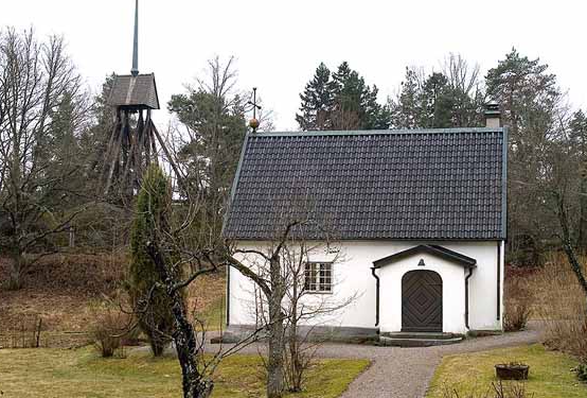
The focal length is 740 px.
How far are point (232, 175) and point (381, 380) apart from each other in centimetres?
2663

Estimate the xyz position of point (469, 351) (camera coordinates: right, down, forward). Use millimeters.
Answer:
(4379, 3786, 18295)

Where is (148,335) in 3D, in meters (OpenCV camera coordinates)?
(-3.86, 3.65, 19.69)

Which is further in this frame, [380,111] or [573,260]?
[380,111]

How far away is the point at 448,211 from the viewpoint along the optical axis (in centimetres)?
2202

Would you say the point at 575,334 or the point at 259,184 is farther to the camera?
the point at 259,184

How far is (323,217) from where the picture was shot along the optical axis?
73.8 feet

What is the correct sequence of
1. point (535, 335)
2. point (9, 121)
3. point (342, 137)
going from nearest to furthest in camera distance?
point (535, 335) → point (342, 137) → point (9, 121)

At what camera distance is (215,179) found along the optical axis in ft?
130

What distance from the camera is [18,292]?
31485 millimetres

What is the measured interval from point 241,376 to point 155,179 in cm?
586

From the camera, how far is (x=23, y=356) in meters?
21.3

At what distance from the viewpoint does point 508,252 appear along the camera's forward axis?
39375mm

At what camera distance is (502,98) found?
46583mm

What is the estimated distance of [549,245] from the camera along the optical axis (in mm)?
37896

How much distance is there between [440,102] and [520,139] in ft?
24.1

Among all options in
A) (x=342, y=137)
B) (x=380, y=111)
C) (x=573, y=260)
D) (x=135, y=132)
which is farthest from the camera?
(x=380, y=111)

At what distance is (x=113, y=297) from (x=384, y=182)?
12.5 meters

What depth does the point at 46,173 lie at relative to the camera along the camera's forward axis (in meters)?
33.9

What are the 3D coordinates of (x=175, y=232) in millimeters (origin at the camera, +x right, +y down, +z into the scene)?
(-1860, 533, 11598)

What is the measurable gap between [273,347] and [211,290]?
2117cm

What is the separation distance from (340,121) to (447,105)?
7.02 metres

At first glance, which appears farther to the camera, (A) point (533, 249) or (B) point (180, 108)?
(B) point (180, 108)
